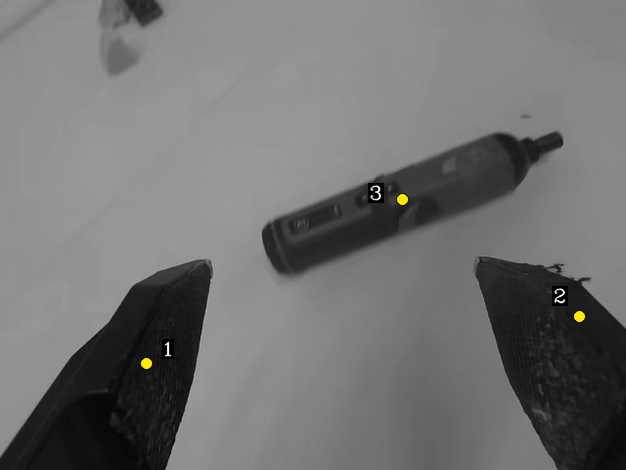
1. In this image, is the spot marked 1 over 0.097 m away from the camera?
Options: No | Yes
No
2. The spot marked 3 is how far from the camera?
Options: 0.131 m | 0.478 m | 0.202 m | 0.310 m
0.202 m
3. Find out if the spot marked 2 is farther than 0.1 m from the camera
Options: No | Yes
No
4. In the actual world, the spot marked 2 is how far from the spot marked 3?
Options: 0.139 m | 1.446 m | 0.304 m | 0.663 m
0.139 m
